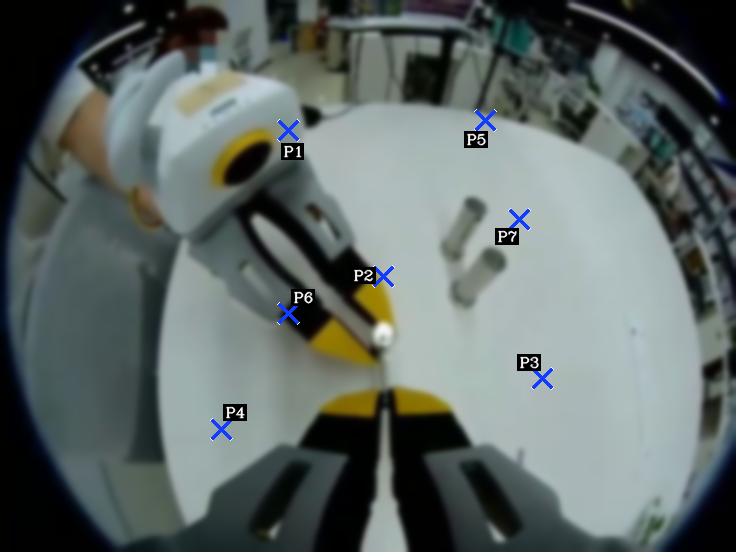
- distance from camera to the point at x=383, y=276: 8.3 inches
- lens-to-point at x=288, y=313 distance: 4.9 inches
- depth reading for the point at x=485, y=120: 14.8 inches
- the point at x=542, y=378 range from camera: 6.9 inches
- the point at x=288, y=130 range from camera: 3.1 inches
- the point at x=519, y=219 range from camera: 10.1 inches
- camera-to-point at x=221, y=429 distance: 5.6 inches
